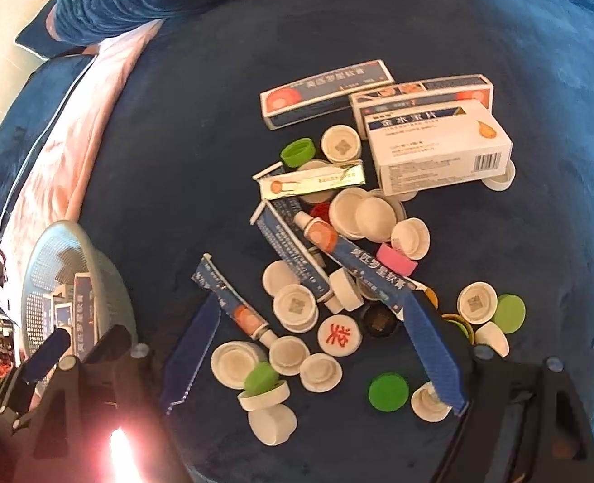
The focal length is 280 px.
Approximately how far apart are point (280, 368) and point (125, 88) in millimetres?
560

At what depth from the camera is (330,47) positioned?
0.900 feet

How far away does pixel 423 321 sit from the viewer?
9.1 centimetres

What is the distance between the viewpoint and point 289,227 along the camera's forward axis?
0.211 metres

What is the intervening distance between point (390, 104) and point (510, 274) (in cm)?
16.8

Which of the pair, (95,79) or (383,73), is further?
(95,79)

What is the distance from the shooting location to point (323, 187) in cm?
20.3

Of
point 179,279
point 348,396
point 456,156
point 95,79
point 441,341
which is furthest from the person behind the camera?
point 95,79

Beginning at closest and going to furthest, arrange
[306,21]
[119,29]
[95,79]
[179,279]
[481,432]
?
[481,432] < [179,279] < [306,21] < [119,29] < [95,79]

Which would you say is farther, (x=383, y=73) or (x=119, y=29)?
(x=119, y=29)

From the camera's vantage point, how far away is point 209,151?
28.9cm

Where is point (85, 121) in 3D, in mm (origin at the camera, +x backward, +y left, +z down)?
(-432, 464, -250)

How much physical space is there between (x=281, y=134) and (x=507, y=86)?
0.254 m

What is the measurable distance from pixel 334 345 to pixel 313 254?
0.070 meters

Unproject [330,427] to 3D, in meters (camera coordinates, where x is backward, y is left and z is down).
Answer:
(-0.182, -0.024, 0.147)

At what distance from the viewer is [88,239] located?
224 mm

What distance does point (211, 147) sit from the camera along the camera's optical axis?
0.947 ft

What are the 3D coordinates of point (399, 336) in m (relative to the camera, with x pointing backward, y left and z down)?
(-0.186, -0.074, 0.070)

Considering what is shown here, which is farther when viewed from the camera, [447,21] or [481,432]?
[447,21]

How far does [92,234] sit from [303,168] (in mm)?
328

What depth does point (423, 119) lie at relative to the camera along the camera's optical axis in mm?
180

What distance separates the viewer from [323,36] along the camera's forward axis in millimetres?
283

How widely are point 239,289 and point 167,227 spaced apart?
0.382 feet
